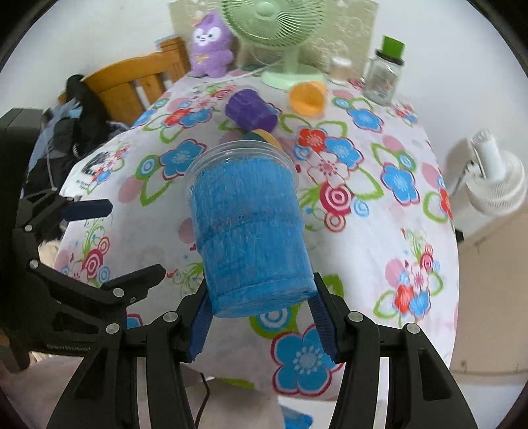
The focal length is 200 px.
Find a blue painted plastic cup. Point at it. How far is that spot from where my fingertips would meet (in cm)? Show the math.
Where the fingertips would meet: pixel (264, 281), depth ~ 12.9 cm
Blue painted plastic cup: pixel (248, 224), depth ~ 8.7 cm
Ahead = object depth - fingertip depth = 8.7 - 12.9 = -4.2 cm
Right of the fingertips ~ -0.7 cm
Down from the fingertips ~ -3.7 cm
Total distance = sqrt(ahead**2 + right**2 + down**2) = sqrt((-4.2)**2 + (-0.7)**2 + (-3.7)**2) = 5.6 cm
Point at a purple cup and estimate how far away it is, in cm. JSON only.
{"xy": [246, 108], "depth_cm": 28.7}
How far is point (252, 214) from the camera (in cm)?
8.8
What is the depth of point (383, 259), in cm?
22.7
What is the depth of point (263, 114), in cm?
28.3
